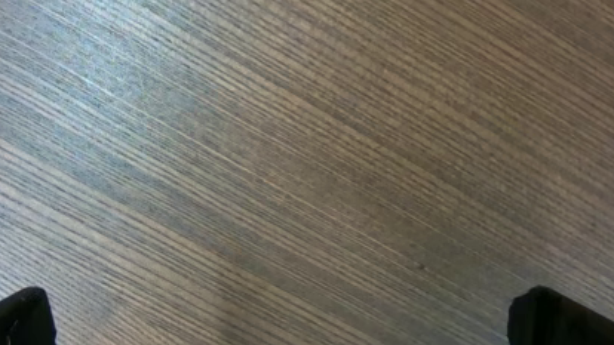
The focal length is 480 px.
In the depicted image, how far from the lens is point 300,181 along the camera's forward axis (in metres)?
0.191

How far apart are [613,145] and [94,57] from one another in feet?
0.695

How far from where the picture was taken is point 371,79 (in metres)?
0.191

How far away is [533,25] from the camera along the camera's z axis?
19.5 cm

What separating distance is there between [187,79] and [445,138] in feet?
0.345

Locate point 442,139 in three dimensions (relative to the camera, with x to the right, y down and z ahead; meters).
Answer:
(0.054, -0.013, 0.194)

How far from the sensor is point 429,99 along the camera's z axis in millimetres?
193

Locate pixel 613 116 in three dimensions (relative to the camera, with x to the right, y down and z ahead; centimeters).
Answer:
(12.6, -2.3, 19.9)

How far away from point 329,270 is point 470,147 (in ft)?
0.246

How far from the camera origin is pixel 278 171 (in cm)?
19.0

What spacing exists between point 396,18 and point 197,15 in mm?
79

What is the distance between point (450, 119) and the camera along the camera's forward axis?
0.194 m

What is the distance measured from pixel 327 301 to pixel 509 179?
88 mm

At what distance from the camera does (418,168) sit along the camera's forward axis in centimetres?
19.4

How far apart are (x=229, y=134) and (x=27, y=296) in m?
0.109

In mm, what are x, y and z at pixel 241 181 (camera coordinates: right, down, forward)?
(-26, 3, 189)

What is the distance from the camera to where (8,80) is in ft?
0.590

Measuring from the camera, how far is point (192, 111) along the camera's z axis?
0.186 m
